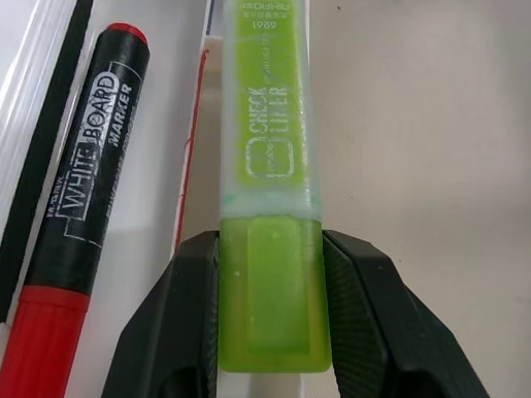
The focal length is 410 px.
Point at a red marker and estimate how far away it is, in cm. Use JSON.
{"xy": [78, 242], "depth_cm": 12.0}
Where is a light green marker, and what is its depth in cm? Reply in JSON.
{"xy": [266, 139], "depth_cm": 9.8}
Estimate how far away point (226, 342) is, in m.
0.083
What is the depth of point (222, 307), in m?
0.086
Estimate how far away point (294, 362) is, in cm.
8.2
